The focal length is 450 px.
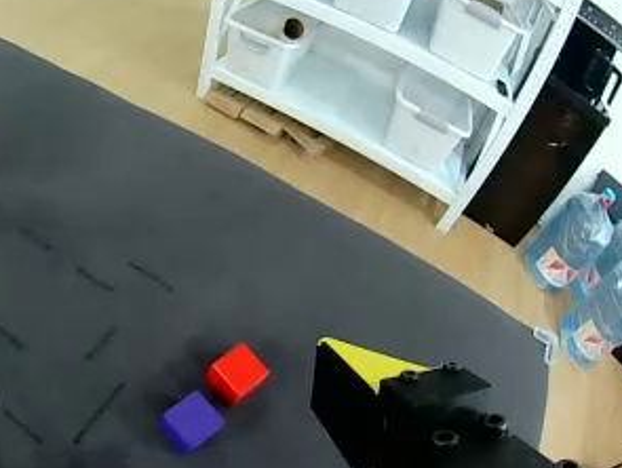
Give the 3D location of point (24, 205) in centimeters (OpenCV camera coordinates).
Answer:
(-25.7, -2.3, 34.4)

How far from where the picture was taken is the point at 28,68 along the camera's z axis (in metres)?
0.463

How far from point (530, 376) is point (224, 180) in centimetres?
39.6

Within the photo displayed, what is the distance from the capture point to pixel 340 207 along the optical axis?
5.112 ft

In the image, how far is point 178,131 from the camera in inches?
18.52

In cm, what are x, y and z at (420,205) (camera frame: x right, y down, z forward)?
(43.2, -10.0, 170.4)

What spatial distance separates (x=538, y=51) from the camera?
140.5 cm

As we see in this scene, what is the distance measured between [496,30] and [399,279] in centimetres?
108.9

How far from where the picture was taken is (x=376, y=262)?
448 mm

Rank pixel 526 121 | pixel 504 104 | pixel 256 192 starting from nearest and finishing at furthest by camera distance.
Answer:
pixel 256 192 → pixel 504 104 → pixel 526 121

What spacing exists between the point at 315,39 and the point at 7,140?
1.659 metres

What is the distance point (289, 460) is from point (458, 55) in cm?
131.0

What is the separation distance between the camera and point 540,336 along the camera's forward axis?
0.467 metres

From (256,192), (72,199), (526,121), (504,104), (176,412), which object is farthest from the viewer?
(526,121)

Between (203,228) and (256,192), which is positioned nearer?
(203,228)

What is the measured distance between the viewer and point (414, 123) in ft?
4.901

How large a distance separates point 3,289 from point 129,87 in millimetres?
1526

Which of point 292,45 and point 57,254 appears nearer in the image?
point 57,254

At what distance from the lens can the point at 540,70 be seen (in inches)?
46.19

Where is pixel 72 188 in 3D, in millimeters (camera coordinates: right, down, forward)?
(-222, -41, 375)

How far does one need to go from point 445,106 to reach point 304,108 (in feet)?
1.730

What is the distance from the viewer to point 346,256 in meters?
0.439

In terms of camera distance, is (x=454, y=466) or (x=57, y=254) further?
(x=57, y=254)
